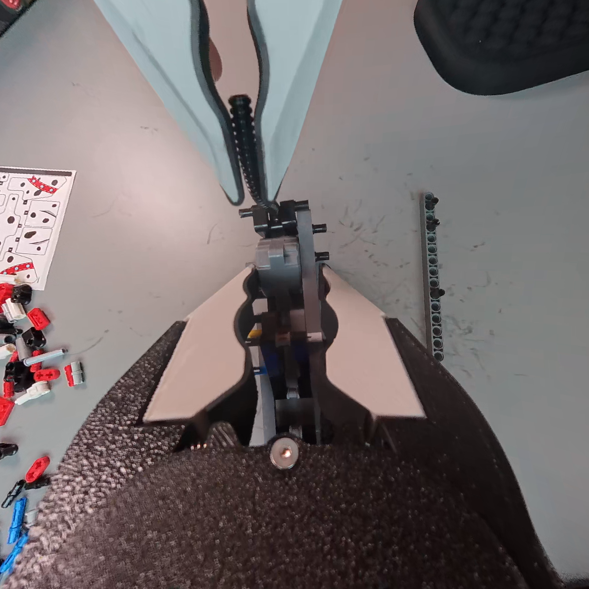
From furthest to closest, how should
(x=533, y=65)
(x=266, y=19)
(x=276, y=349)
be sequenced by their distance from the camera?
1. (x=533, y=65)
2. (x=276, y=349)
3. (x=266, y=19)

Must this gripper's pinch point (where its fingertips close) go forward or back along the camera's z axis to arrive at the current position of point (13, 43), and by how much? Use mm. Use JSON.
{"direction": "forward", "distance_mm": 95}

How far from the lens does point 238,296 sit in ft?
0.349

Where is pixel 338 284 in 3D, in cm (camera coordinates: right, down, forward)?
(2.1, -0.5, 11.7)

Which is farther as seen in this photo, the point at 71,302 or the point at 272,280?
the point at 71,302

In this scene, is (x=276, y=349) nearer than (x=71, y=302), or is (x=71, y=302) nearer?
(x=276, y=349)

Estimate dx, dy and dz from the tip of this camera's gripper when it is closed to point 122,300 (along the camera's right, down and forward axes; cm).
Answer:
(-13.2, 1.9, 3.7)

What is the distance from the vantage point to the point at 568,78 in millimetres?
196

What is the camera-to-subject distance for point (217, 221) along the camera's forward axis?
0.197 meters

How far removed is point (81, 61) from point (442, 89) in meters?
0.333

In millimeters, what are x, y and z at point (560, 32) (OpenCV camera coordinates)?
(194, -191, 180)

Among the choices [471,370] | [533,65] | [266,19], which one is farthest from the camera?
[533,65]

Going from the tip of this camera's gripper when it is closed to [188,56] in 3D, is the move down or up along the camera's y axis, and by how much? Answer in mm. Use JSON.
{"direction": "up", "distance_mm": 46}

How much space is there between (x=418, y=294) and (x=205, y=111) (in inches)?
6.39

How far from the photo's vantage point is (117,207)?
0.205 m

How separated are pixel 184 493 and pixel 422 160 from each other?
0.778ft

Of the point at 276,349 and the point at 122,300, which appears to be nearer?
the point at 276,349

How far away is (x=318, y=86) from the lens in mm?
213

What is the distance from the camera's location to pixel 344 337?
8.7 centimetres

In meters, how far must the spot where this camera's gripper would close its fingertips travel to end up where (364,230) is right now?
0.071

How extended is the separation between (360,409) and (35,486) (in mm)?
233

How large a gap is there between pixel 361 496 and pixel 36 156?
0.340m

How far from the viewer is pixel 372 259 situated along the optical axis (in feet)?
0.597

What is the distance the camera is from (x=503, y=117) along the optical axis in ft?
0.636

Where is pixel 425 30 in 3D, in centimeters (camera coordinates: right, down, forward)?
(10.9, -21.9, 20.5)

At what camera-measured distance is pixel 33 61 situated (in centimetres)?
24.2

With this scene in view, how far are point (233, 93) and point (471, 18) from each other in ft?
0.640
